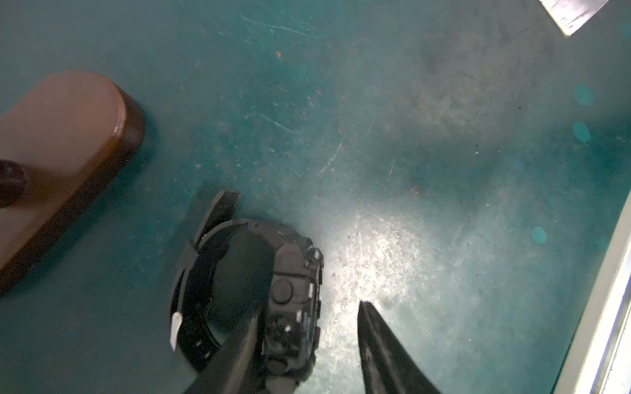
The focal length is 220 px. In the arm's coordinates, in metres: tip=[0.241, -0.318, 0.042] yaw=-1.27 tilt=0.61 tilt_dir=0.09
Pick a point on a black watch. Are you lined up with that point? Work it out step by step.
Black watch: pixel (293, 289)
Spot straight below the gripper: (311, 314)
Error right in the picture ~ -0.009 m
Error up in the picture ~ 0.015 m
Picture right, in the arm's axes = (cos(yaw), sin(yaw)) = (cos(-1.27), sin(-1.27)) = (0.296, -0.955)
Picture up, in the arm's axes = (-sin(yaw), cos(yaw)) = (0.955, 0.296)
Move = error right * picture right + error up * picture up = -0.009 * (0.296, -0.955) + 0.015 * (0.955, 0.296) = (0.012, 0.013) m
New position = tip + move = (0.241, -0.318) + (0.012, 0.013) = (0.253, -0.305) m
Distance to move = sqrt(0.012**2 + 0.013**2) = 0.018 m
Lined up (within 0.02 m)? 0.018 < 0.02, so yes
